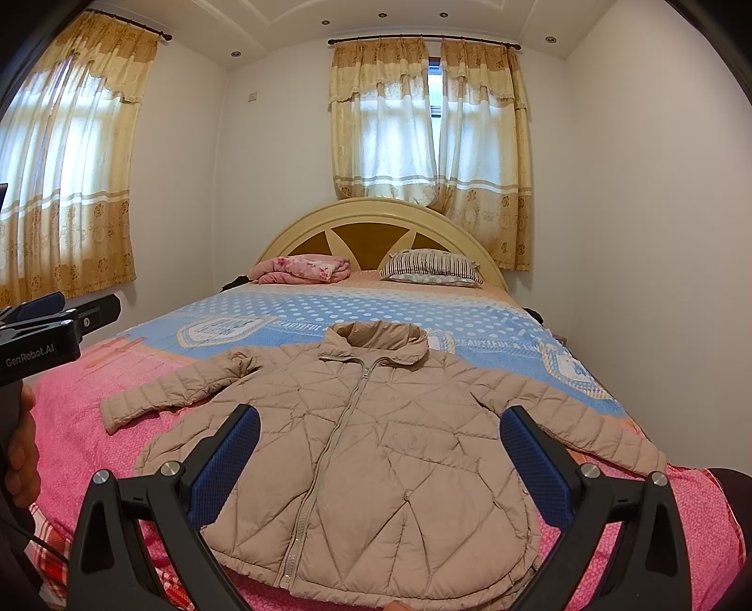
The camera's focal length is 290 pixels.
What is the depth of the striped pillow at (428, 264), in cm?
184.3
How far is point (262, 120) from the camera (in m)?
1.851
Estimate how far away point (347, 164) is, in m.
1.881
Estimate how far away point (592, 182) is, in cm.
137.9
